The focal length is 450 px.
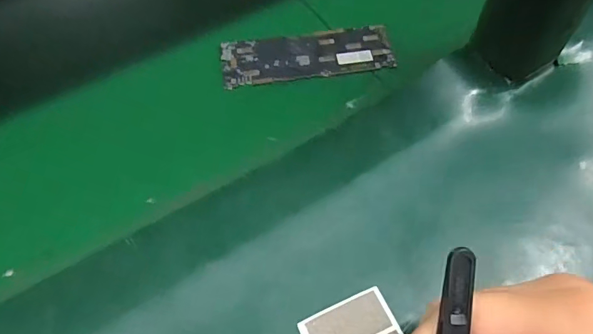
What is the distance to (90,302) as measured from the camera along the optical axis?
0.769 feet

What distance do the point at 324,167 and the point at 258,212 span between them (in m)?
0.050

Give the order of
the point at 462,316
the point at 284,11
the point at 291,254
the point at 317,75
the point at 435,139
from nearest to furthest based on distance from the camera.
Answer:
the point at 462,316, the point at 291,254, the point at 435,139, the point at 317,75, the point at 284,11

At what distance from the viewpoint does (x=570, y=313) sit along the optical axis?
0.152 meters

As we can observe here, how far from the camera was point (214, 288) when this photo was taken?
0.242m

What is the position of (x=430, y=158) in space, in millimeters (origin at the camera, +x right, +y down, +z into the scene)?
(82, -5, 275)

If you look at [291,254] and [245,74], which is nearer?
[291,254]

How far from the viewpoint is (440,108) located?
289mm

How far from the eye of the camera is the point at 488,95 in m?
0.293

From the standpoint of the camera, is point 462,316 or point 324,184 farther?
point 324,184

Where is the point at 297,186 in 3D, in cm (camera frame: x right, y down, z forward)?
(0.1, 1.2, 26.6)

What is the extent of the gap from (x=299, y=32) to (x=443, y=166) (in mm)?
148

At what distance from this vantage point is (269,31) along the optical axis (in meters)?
0.341

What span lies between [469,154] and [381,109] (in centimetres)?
6.2

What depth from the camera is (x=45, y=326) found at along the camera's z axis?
0.229 metres

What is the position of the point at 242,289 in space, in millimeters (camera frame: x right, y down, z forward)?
(-29, 65, 240)

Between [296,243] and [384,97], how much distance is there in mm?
117

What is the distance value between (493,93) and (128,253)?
246 mm

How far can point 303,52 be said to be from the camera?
326mm

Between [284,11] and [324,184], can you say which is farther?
[284,11]

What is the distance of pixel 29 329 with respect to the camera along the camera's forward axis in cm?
22.7

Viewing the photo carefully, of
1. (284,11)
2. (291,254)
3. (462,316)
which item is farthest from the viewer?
(284,11)
